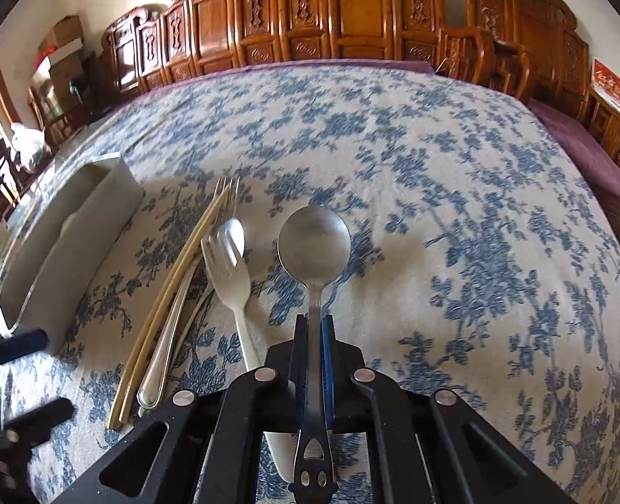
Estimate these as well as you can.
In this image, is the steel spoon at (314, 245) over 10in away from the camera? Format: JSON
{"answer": false}
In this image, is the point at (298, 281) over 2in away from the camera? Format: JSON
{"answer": true}
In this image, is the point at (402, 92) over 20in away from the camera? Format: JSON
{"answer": false}
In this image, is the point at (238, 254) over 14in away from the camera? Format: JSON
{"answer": false}
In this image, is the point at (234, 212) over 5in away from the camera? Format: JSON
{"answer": true}
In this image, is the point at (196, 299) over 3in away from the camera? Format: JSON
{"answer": true}
